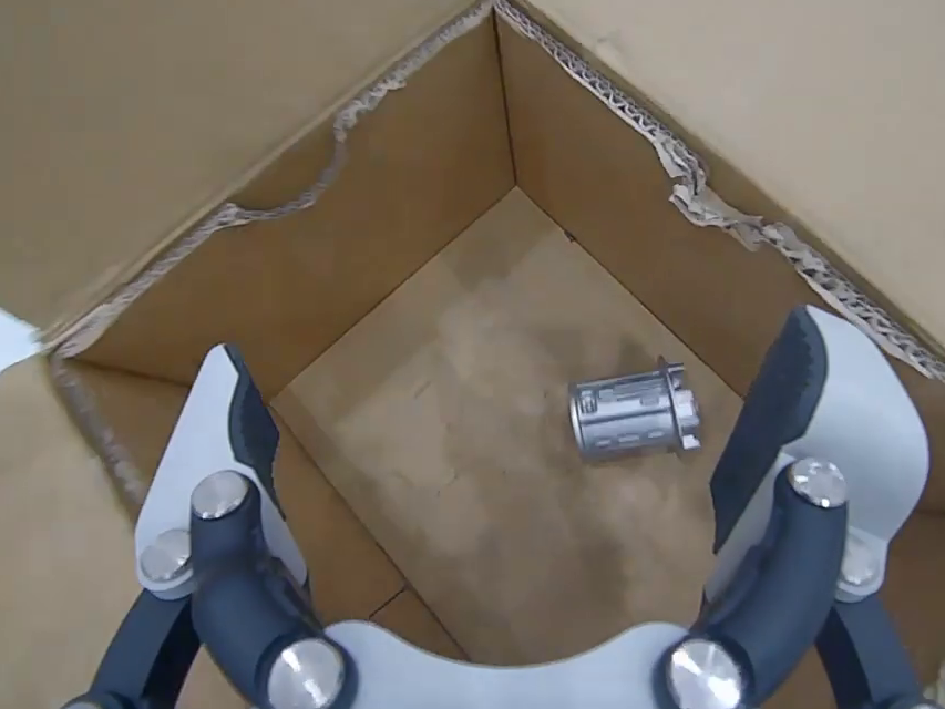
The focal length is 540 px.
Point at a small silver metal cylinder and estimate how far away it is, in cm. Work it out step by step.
Pixel: (627, 419)
Edge pixels: (571, 419), (697, 405)
Span in pixels = sqrt((697 - 571)^2 + (419 - 405)^2) = 127 px
Physical span ≈ 6.9 cm
Distance = focal length * physical span / span in pixels = 540 * 6.9 / 127 = 29.3 cm
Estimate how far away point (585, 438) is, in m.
0.293
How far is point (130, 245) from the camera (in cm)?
21.0
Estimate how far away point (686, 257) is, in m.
0.246
